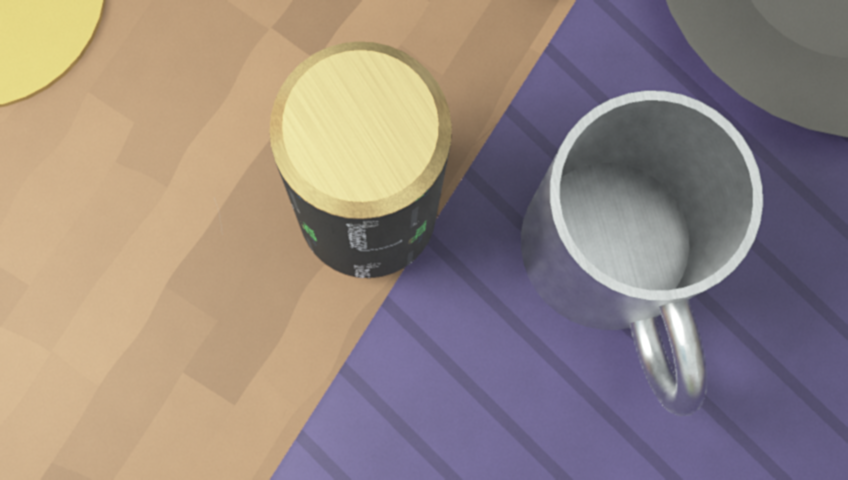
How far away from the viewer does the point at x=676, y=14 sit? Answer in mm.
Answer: About 511 millimeters.
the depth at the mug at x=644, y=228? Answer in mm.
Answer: About 510 millimeters.
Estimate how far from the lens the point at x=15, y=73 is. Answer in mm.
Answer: About 513 millimeters.
